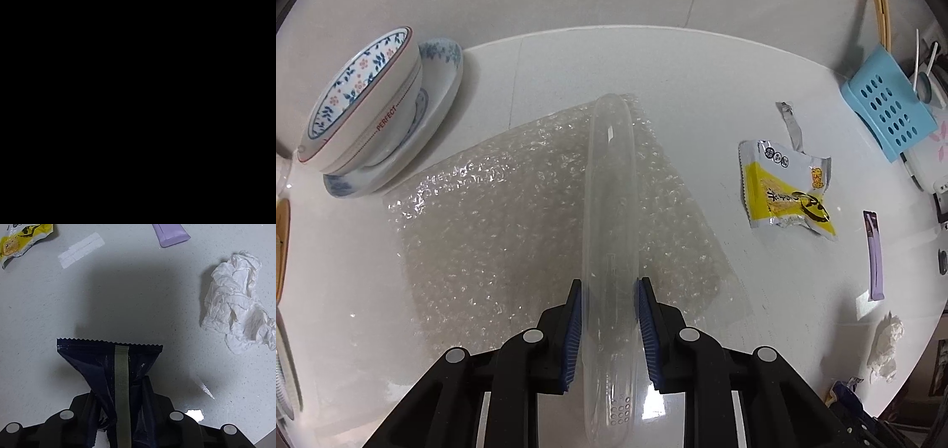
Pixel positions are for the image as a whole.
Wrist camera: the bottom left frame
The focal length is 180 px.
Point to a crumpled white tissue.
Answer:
(238, 303)

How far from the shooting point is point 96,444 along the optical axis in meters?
0.132

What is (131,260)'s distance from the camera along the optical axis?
0.478 ft

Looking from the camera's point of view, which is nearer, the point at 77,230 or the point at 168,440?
the point at 168,440

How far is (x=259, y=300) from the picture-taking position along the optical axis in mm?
117

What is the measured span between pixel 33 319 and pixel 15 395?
0.273 feet

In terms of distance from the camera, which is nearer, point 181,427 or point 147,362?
point 181,427

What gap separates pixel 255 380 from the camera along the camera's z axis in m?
0.122

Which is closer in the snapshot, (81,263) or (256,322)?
(256,322)

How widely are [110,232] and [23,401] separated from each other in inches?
7.49

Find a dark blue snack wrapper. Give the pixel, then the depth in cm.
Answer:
(110, 361), 10.1 cm

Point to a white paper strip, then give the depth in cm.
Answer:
(81,249), 15.4 cm

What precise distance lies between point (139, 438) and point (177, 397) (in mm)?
45

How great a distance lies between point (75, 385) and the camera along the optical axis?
0.459 feet

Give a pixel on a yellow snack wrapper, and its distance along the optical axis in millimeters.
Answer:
(26, 233), 151 millimeters

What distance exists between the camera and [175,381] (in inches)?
5.14

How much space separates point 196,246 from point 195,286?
0.132 feet

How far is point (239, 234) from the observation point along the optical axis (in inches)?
5.35

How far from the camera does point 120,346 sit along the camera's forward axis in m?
0.104

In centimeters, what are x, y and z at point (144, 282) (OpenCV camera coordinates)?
(0.6, -4.4, 14.2)

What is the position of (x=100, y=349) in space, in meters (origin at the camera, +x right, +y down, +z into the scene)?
(-0.022, 0.008, 0.101)
